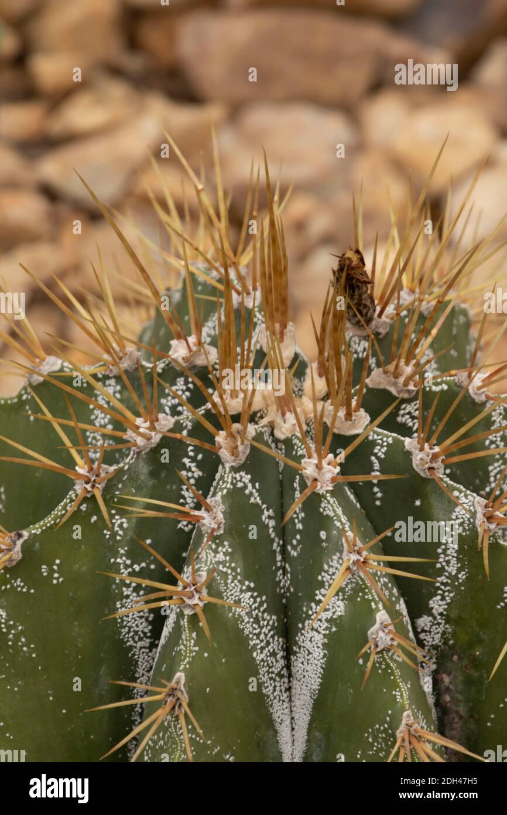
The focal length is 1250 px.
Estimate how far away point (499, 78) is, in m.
0.651
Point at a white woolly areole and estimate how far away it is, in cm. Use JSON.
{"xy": [392, 381], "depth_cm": 26.1}
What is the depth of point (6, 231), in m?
0.587
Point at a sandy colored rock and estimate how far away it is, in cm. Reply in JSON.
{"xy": [288, 54], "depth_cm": 64.6}
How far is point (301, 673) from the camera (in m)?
0.253
